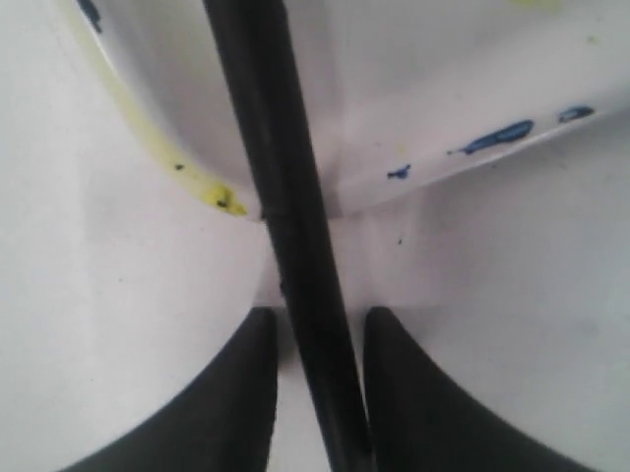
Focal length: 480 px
the point at (480, 343) depth from viewpoint: 12 centimetres
the point at (161, 21) depth: 9 centimetres
line length the point at (557, 83) to the point at (480, 343): 7 centimetres
nearest pick (the point at (292, 100), the point at (611, 180)): the point at (292, 100)
depth reading for the point at (557, 83): 9 centimetres
